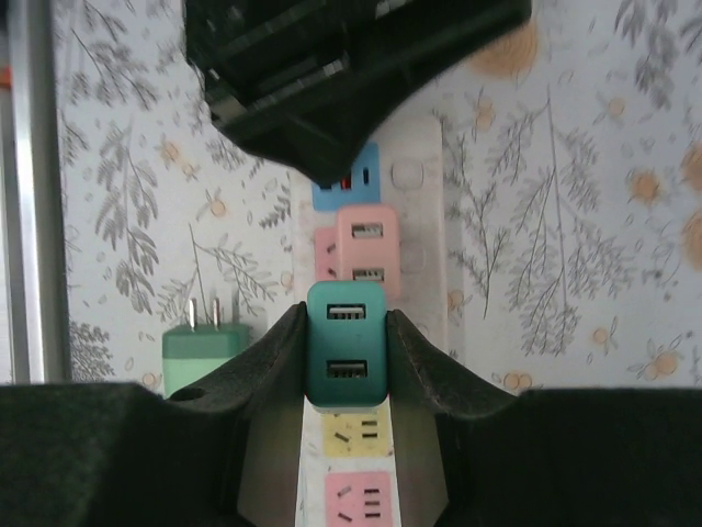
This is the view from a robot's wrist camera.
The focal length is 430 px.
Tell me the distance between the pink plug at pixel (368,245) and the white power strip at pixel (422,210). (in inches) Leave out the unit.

2.6

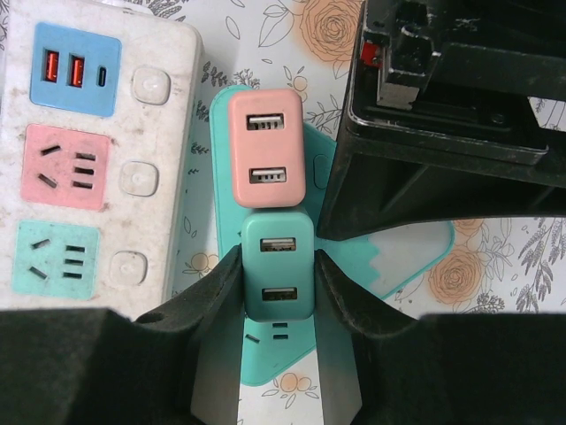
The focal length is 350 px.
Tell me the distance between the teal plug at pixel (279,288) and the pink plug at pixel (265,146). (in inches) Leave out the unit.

2.0

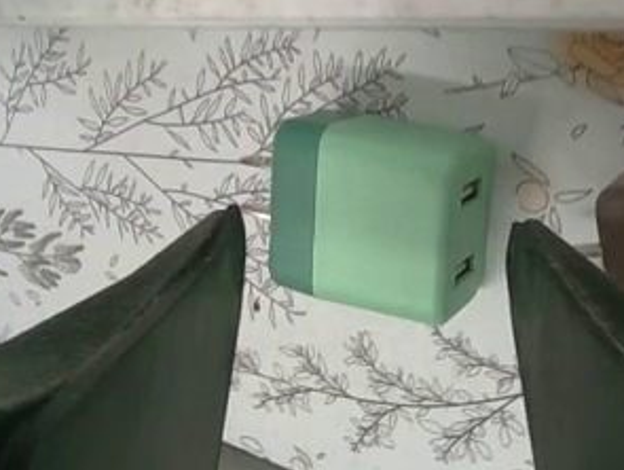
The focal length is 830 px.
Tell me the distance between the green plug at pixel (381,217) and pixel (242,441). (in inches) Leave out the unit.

4.3

